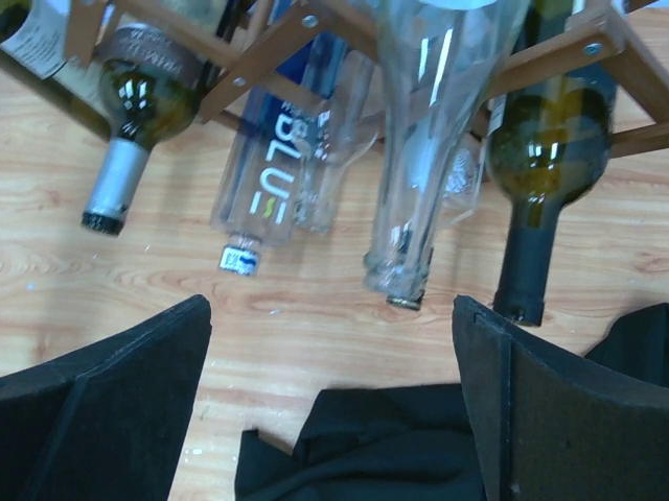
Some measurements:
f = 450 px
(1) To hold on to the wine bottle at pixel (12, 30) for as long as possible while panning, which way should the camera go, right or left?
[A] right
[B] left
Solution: B
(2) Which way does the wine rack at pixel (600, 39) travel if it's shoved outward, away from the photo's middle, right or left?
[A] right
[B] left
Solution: A
